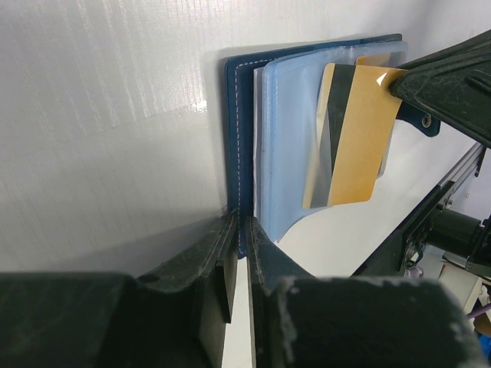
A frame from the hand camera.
- In this wrist-cam shot, is the gold card seen at (354, 134) on the left or the right side of the fingers?
- right
- Give me the side offset to the pale blue sleeves seen at (288, 138), measured from the fingertips. No need to be exact.
- right 2 cm
- In the approach direction, what's the distance between the fingertips and the gold card seen at (354, 134)? No need to be exact.
- roughly 5 cm
- Along the approach direction, how far must the gripper still advance to reach the pale blue sleeves seen at (288, 138)? No need to be exact.
- roughly 3 cm
